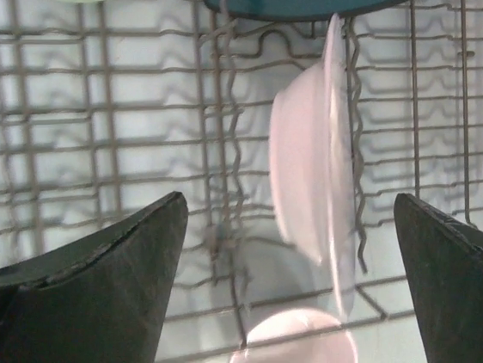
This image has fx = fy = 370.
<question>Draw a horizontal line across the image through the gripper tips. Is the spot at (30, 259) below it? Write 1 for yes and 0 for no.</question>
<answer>1.</answer>
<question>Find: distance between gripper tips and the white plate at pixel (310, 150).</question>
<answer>3.4 cm, roughly.</answer>
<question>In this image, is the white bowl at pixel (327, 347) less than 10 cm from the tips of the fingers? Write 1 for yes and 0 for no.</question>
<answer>0</answer>
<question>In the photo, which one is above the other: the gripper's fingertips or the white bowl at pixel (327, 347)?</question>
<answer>The gripper's fingertips appear above the white bowl at pixel (327, 347) in the photo.</answer>
